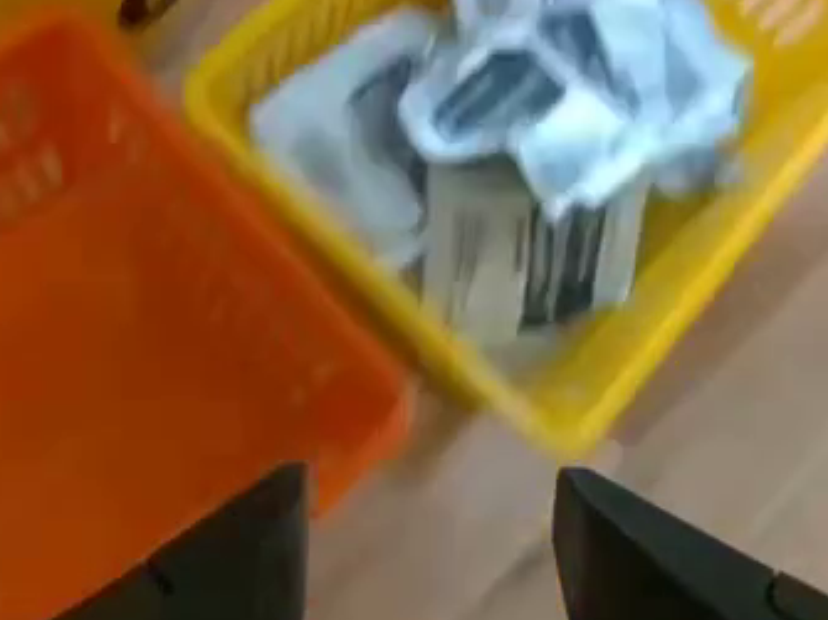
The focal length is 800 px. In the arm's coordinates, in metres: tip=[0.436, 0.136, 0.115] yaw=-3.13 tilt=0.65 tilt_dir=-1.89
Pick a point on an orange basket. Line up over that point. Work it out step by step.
Orange basket: at (63, 347)
Where the gripper would land: (308, 553)
Gap right in the image ≈ -0.064 m
Gap up in the image ≈ 0.051 m
Image right, in the arm's axes = (cos(yaw), sin(yaw)) = (cos(-3.13), sin(-3.13)) = (-1.000, -0.012)
Image up, in the arm's axes = (-sin(yaw), cos(yaw)) = (0.012, -1.000)
Move = gap right × image right + gap up × image up = -0.064 × (-1.000, -0.012) + 0.051 × (0.012, -1.000) = (0.065, -0.050) m
Target = tip + move = (0.436, 0.136) + (0.065, -0.050) = (0.501, 0.086) m
Length of the move = √(0.065² + (-0.050)²) = 0.082 m
Already lined up (within 0.02 m)? 0.082 ≥ 0.02, so no
